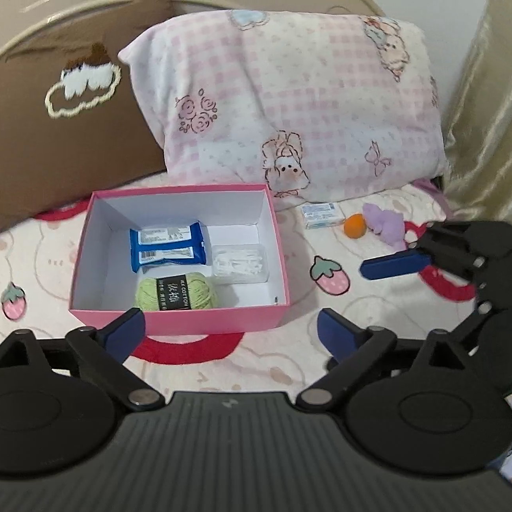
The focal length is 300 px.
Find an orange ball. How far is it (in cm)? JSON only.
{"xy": [355, 226], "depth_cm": 51.2}
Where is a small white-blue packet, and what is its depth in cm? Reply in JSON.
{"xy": [323, 214], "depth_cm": 53.1}
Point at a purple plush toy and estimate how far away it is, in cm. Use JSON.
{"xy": [384, 224], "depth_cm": 50.6}
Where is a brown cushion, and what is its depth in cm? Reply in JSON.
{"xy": [20, 157], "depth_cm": 44.3}
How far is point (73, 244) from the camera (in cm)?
50.7
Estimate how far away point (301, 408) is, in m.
0.06
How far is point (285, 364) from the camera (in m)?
0.40
